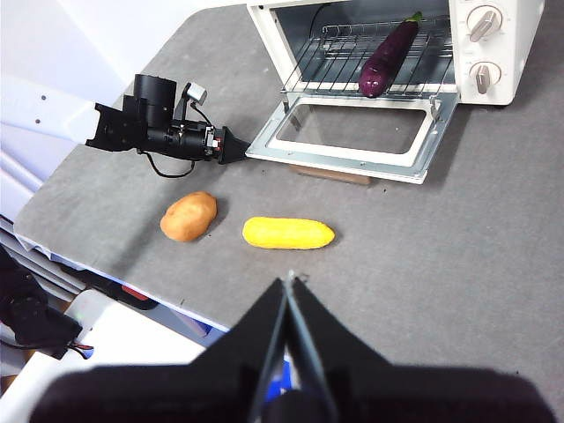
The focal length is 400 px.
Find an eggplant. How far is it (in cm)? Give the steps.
Pixel: (381, 68)
Opposite edges: (380, 44), (403, 61)
Span in the image = sqrt((403 - 380)**2 + (61 - 44)**2) = 29 px
Actual span ~ 4.1 cm
Depth = focal length * actual span / span in the image = 400 * 4.1 / 29 = 56.6 cm
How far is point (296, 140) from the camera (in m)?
0.68
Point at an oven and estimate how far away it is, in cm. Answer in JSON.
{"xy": [469, 52], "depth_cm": 48.6}
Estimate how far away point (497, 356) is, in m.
0.39
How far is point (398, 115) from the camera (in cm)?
62.7
